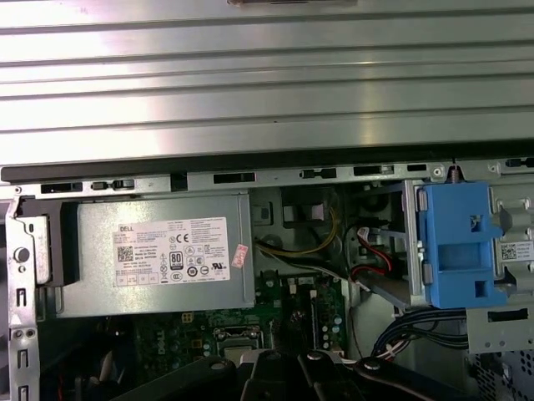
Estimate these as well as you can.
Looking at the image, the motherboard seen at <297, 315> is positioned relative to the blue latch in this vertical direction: down.
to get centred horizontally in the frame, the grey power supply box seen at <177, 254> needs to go right.
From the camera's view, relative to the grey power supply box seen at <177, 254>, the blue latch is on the right.
